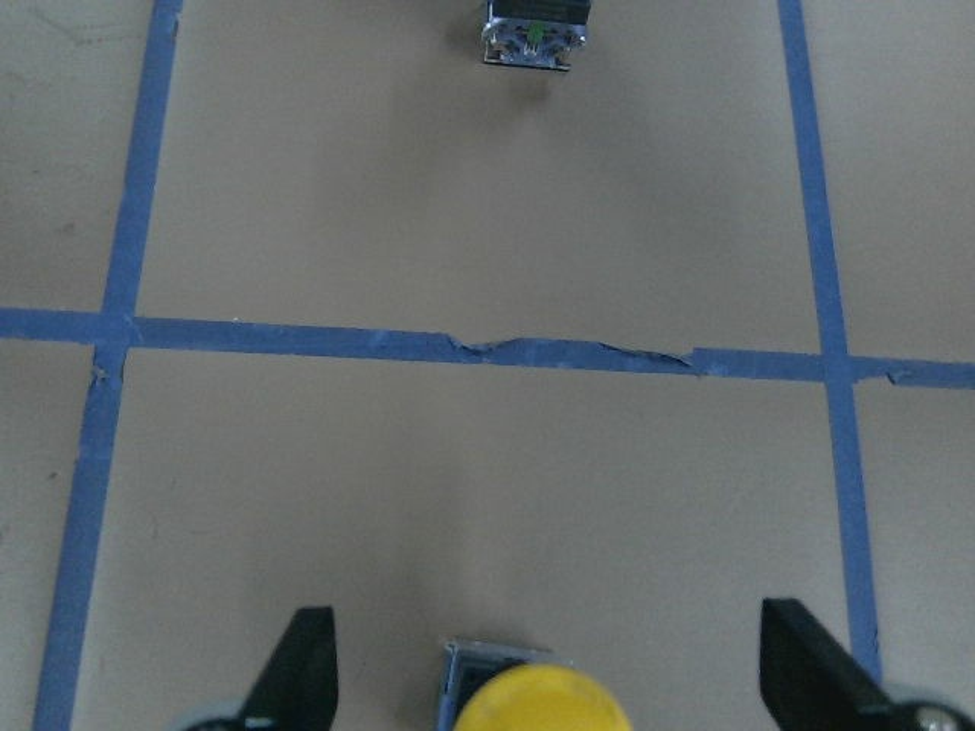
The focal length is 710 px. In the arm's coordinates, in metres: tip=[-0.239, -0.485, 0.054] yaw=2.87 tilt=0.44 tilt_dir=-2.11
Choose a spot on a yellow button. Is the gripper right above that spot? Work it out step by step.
Yellow button: at (533, 696)
Going straight down, the gripper lands at: (508, 614)
Gap right in the picture ≈ 0.003 m
Gap up in the picture ≈ -0.020 m
Picture right, in the arm's axes = (cos(yaw), sin(yaw)) = (cos(2.87), sin(2.87)) = (-0.963, 0.268)
Picture up, in the arm's axes = (-sin(yaw), cos(yaw)) = (-0.268, -0.963)
Move = gap right × picture right + gap up × picture up = 0.003 × (-0.963, 0.268) + (-0.020) × (-0.268, -0.963) = (0.002, 0.020) m
Target = tip + move = (-0.239, -0.485) + (0.002, 0.020) = (-0.237, -0.465) m
Distance to move = √(0.002² + 0.020²) = 0.02010 m
Lined up (within 0.02 m)? 0.02010 ≥ 0.02, so no
